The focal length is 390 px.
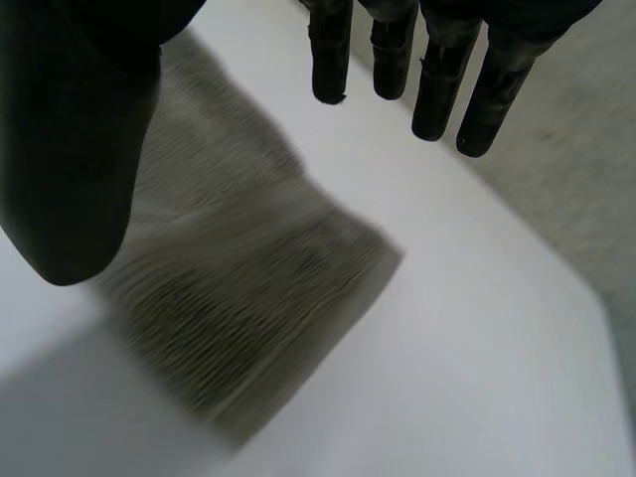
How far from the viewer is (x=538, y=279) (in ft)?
1.619

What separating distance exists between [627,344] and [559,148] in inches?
12.89

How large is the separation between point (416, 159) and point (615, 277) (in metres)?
0.348

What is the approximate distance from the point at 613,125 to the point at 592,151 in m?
0.038

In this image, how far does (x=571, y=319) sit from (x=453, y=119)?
0.321 meters

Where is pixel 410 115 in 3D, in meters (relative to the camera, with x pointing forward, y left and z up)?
(0.613, -0.151, 0.188)

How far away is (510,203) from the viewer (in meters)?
0.605

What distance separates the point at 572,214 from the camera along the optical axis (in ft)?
1.862

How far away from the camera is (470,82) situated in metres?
0.567

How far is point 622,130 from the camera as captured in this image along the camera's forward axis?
1.652 ft

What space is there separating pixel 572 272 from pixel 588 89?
0.861 feet

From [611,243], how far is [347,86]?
0.443m

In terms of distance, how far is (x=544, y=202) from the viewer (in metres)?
0.581

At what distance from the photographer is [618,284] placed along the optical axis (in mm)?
574

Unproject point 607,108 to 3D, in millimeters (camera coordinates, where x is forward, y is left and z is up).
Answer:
(503, -380, 164)

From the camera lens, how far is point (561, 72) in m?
0.511

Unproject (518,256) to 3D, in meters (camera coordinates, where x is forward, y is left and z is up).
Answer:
(0.503, -0.263, -0.028)

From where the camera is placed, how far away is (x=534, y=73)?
1.723 feet
